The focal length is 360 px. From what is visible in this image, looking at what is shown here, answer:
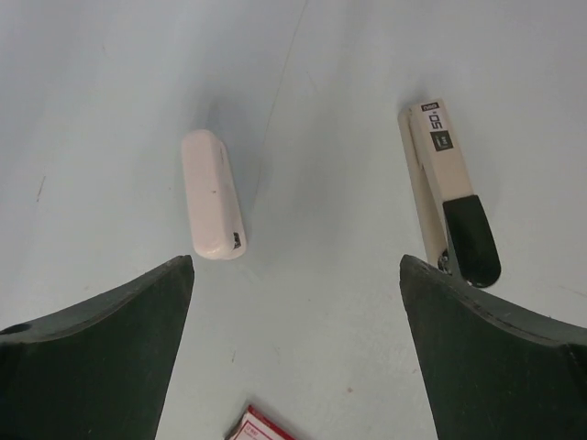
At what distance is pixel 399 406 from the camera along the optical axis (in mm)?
302

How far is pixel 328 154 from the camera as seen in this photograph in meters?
0.31

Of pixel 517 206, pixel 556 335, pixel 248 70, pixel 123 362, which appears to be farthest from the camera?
pixel 248 70

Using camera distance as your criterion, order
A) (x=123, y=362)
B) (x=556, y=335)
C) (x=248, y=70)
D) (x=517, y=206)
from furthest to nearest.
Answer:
(x=248, y=70) > (x=517, y=206) > (x=123, y=362) > (x=556, y=335)

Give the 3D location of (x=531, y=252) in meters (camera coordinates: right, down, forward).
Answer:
(0.194, 0.025, 0.295)

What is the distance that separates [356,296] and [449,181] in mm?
121

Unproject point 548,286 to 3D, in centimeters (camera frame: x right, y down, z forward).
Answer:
(20.7, 5.3, 29.3)

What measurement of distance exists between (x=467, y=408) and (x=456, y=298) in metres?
0.03

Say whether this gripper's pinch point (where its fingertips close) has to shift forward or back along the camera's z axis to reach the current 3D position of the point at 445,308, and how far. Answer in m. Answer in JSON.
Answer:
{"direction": "back", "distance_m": 0.047}

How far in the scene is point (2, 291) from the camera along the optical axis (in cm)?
33.8

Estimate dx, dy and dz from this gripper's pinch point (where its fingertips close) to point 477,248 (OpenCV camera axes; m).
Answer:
(0.124, 0.001, 0.094)

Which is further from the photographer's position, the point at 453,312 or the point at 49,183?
the point at 49,183

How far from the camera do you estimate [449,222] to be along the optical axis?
0.25m

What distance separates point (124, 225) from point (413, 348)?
278 millimetres

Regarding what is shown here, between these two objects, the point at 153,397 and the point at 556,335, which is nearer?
the point at 556,335

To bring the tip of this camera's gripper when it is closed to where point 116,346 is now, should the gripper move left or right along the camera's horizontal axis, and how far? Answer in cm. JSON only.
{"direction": "left", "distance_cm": 4.4}

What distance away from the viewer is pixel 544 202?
0.967 feet

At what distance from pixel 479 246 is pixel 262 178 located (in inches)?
7.10

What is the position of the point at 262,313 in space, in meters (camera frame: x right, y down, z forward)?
(-0.031, 0.080, 0.315)

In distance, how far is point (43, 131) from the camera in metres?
0.34

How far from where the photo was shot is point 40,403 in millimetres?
65

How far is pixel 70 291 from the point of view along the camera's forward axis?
1.088 ft

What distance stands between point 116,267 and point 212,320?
10.2 centimetres

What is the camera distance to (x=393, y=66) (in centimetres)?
30.9

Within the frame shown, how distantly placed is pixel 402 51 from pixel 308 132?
10.7 centimetres

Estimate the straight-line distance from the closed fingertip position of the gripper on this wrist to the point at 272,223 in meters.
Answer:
0.17

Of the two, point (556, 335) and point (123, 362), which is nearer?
point (556, 335)
